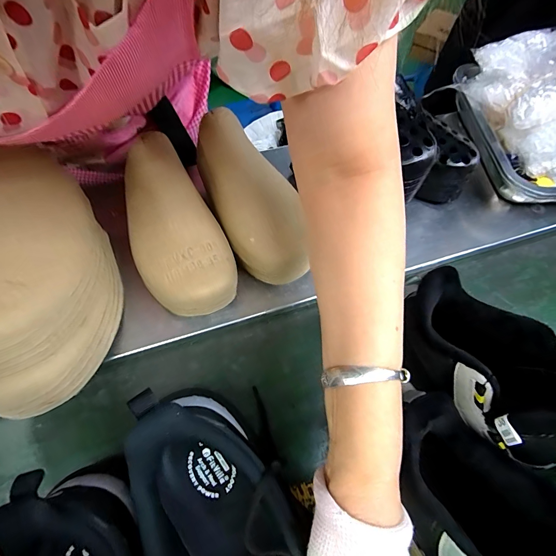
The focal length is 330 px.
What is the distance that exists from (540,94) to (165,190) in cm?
45.7

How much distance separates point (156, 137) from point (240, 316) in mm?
200

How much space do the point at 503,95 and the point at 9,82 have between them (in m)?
0.545

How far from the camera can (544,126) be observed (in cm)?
39.3

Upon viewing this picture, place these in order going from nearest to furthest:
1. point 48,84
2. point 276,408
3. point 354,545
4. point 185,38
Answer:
point 354,545 → point 48,84 → point 185,38 → point 276,408

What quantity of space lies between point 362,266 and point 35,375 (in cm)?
25.2

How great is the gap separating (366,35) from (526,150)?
0.386 meters

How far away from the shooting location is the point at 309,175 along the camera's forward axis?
243 mm

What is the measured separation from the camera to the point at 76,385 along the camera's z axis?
278 millimetres

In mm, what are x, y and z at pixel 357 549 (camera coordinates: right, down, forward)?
(40, 136, 163)

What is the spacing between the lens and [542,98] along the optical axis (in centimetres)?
39.5

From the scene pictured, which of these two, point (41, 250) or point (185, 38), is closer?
point (185, 38)

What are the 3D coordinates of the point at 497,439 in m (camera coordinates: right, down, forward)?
(0.155, 0.114, 0.230)

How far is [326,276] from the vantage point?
0.753 feet

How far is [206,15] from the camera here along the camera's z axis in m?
0.193

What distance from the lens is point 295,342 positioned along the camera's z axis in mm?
361

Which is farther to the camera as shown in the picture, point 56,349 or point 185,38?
point 56,349

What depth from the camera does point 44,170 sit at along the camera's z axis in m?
0.285

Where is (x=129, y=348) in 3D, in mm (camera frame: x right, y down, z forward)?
(-152, 72, 333)

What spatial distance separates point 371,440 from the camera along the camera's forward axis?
0.182 metres

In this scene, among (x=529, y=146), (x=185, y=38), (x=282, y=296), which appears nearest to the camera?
(x=185, y=38)

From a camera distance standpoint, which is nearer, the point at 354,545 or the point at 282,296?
the point at 354,545

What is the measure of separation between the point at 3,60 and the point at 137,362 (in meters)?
0.261
